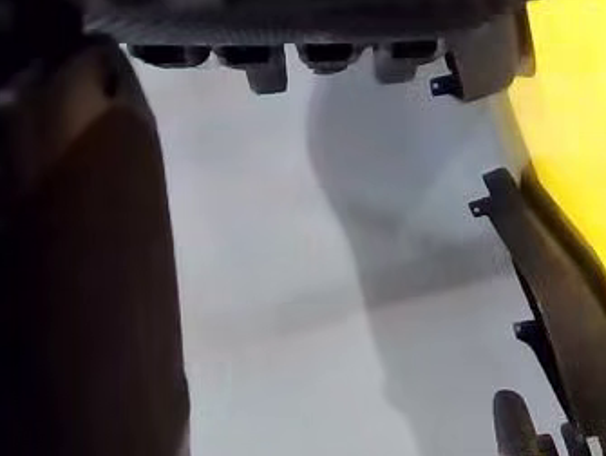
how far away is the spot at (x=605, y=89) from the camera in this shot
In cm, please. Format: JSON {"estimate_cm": 19.2}
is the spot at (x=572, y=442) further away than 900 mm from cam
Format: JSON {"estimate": false}
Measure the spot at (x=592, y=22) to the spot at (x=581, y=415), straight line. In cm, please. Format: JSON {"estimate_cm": 25.5}
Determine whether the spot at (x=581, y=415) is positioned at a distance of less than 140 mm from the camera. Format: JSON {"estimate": false}
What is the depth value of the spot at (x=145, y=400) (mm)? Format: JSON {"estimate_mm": 63}
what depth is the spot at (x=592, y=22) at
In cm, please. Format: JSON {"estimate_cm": 18.2}
